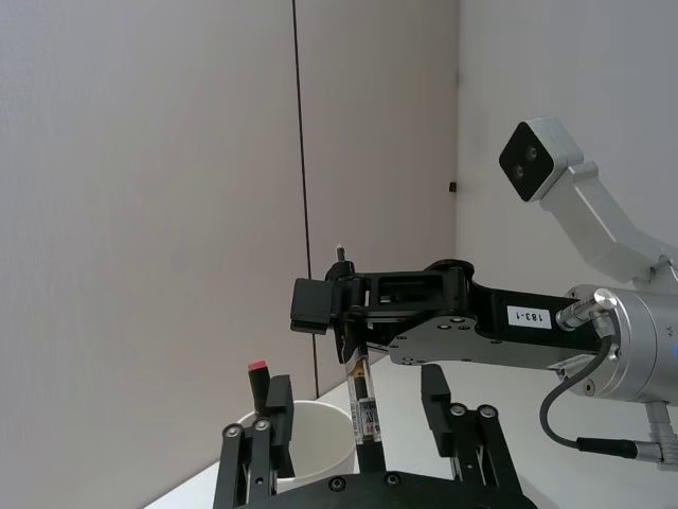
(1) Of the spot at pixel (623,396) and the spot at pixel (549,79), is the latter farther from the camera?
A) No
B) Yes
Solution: B
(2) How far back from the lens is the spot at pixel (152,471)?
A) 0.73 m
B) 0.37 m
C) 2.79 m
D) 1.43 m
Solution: B
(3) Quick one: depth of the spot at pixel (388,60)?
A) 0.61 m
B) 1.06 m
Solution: A
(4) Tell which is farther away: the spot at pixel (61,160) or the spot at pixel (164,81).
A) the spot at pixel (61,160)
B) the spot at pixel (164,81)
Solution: B
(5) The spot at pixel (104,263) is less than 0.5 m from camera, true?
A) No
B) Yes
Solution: B
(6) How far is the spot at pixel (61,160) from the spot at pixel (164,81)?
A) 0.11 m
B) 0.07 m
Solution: A
